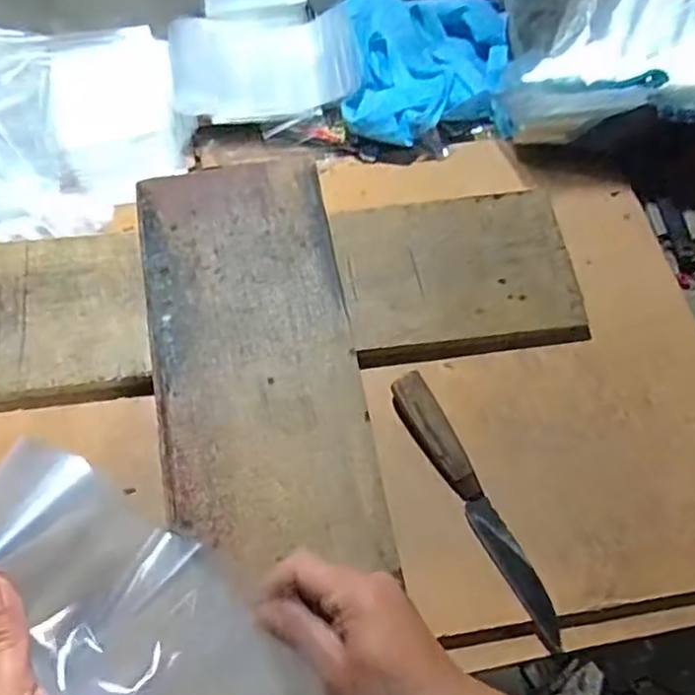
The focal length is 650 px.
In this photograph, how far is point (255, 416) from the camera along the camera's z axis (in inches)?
21.70

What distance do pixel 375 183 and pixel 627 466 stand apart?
0.388m

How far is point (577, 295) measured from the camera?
67.4 cm

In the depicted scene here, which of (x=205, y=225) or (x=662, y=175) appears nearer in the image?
(x=205, y=225)

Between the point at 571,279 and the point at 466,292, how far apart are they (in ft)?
0.377

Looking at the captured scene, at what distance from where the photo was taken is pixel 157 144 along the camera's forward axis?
0.697 meters

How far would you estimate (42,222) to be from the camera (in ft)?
2.131

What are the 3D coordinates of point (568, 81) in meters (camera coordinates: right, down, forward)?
(0.237, -0.289, 0.743)

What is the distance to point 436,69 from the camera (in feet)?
2.516

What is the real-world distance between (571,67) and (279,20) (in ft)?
1.080

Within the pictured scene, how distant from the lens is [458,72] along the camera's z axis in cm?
77.2

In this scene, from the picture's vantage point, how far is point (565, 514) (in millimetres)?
591

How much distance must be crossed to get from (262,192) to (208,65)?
191mm

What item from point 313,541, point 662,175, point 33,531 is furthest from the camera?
point 662,175

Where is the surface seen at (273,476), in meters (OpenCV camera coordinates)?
(-0.063, 0.109, 0.535)

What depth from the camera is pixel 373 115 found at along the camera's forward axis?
69.8cm

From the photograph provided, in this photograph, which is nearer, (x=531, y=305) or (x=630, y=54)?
(x=531, y=305)

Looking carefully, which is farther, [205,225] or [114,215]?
[114,215]

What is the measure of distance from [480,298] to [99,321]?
36.9 cm

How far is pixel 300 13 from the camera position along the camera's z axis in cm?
74.7

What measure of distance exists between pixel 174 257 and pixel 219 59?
0.264 m

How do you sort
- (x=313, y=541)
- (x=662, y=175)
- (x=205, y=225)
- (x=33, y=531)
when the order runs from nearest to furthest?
(x=33, y=531) → (x=313, y=541) → (x=205, y=225) → (x=662, y=175)

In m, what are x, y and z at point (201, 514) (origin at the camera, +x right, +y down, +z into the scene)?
(-0.120, 0.137, 0.514)
